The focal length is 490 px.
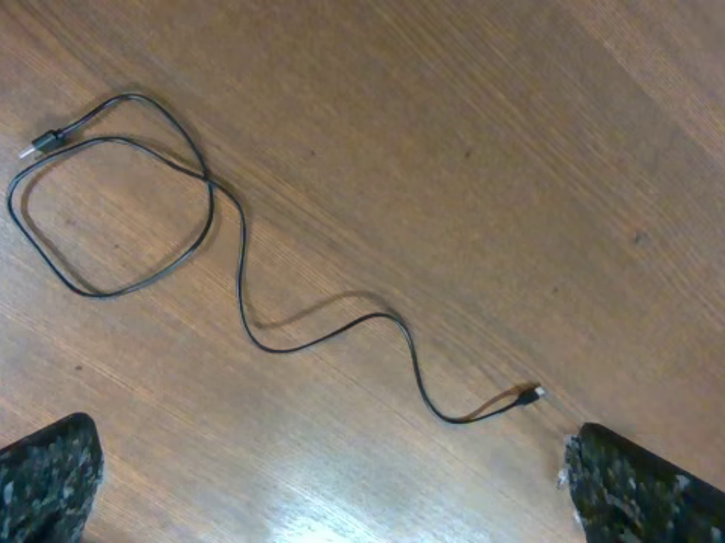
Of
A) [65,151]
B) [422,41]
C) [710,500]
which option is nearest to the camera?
[710,500]

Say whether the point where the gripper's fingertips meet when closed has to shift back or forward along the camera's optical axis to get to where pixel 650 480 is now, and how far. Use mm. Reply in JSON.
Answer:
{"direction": "back", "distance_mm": 19}

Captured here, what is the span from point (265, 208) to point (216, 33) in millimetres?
130

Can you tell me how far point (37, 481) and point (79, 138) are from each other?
33.8cm

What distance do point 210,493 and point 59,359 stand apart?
0.161 meters

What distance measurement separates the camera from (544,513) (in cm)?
45.4

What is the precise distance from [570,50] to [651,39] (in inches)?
2.85

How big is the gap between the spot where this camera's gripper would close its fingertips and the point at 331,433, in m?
0.330

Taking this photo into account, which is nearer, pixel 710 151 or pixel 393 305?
pixel 393 305

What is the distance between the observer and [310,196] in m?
0.378

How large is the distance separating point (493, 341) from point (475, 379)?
0.118 ft

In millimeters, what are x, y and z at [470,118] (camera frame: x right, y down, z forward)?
(85, -121, 390)

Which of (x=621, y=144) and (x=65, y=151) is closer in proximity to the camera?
(x=65, y=151)

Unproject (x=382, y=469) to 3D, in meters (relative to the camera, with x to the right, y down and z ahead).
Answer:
(0.017, 0.171, 0.421)

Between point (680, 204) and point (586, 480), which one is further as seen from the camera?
point (680, 204)

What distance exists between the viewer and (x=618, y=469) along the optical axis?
0.273 feet

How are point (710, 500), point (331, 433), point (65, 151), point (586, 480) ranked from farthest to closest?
point (331, 433) > point (65, 151) > point (586, 480) > point (710, 500)

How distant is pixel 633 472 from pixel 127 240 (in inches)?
14.19

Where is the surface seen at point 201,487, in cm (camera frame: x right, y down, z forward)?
(-13.2, 17.8, 39.7)

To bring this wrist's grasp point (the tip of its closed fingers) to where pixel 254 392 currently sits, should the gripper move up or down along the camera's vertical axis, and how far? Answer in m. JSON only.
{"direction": "down", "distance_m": 0.064}

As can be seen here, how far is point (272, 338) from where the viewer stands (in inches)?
15.32

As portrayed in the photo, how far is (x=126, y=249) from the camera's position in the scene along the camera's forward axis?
36.1cm

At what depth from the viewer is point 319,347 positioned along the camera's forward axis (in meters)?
0.396

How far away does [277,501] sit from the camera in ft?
1.344

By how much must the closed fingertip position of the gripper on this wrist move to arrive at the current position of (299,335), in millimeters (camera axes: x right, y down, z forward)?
(-46, 17, 297)

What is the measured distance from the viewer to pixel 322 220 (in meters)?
0.382

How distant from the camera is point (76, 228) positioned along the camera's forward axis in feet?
1.159
